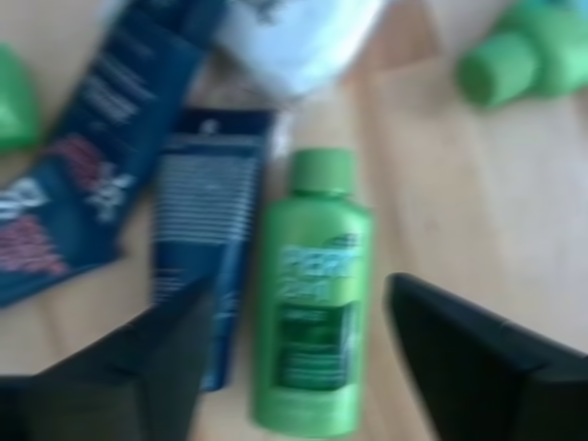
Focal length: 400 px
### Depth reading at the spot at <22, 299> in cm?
14.2 cm.

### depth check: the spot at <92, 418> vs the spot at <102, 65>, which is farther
The spot at <102, 65>.

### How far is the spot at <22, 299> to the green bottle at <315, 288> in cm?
11.0 cm.

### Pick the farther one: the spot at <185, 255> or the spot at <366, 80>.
The spot at <366, 80>.

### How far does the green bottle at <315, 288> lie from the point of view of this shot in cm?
12.9 cm.

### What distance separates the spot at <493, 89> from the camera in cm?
14.0 cm.

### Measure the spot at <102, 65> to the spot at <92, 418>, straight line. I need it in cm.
12.2 cm.

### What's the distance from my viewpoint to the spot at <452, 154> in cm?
15.9 cm.

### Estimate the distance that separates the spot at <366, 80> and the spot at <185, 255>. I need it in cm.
9.7 cm.

